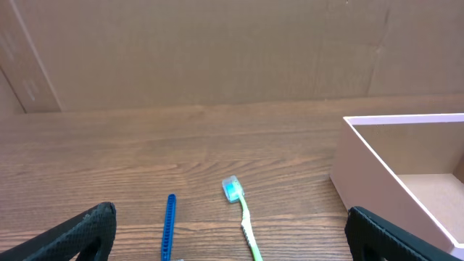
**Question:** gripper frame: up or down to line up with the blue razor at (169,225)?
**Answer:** down

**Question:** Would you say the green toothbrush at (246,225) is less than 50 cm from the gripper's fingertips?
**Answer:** yes

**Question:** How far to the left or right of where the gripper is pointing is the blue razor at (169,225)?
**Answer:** 7.6 cm to the left

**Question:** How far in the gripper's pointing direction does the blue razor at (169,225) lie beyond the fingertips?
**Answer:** 13.3 cm

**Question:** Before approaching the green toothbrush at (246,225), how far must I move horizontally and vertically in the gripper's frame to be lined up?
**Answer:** 1.8 cm to the right, 15.1 cm down

